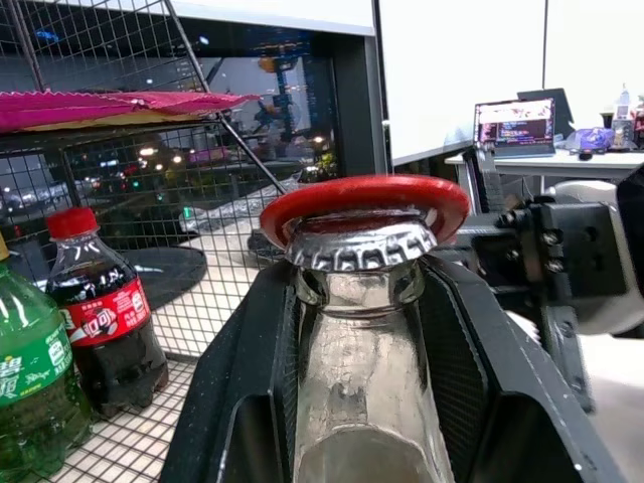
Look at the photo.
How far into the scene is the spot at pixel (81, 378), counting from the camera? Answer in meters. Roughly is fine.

0.28 m.

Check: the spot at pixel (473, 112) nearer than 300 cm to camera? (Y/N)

Y.

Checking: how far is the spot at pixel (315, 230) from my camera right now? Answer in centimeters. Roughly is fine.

8 cm.

